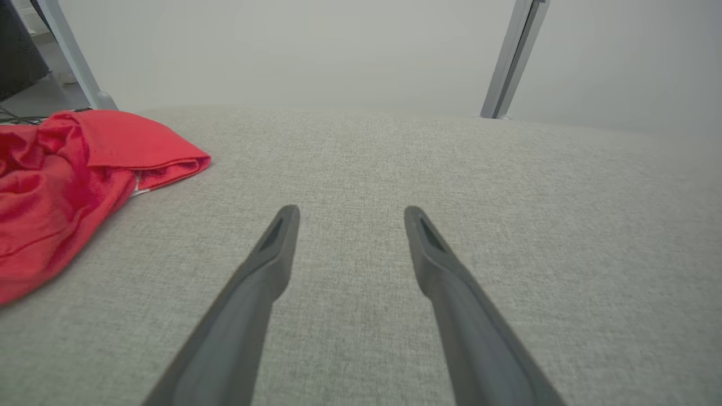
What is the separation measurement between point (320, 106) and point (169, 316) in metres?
0.592

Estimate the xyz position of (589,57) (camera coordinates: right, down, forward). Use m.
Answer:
(0.464, -0.281, 0.537)

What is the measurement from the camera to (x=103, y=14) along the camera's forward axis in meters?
0.577

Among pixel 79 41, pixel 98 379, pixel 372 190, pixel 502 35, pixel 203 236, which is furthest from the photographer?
pixel 79 41

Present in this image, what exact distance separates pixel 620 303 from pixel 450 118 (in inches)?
10.03

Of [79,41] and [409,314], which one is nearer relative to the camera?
[409,314]

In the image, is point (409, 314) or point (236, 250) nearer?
point (409, 314)

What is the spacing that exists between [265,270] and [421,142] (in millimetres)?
234

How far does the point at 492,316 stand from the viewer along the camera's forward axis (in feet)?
0.211

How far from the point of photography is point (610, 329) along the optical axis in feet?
0.445

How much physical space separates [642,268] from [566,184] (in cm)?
8.4

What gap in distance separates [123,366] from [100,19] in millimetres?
823

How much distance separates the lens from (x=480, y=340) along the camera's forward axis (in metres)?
0.060

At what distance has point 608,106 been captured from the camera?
0.589m

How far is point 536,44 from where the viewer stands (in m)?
0.539

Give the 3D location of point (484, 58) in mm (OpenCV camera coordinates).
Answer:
(252, -280, 556)

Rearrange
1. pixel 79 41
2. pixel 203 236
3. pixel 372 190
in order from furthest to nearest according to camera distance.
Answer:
pixel 79 41 → pixel 372 190 → pixel 203 236

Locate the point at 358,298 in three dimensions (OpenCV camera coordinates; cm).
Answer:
(-0.1, 5.6, 14.8)

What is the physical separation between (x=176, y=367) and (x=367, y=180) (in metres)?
0.184

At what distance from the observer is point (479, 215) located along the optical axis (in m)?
0.195

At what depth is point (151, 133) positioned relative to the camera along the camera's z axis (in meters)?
0.241

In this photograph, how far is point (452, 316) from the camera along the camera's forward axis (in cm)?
6.8

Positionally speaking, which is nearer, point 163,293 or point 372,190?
point 163,293
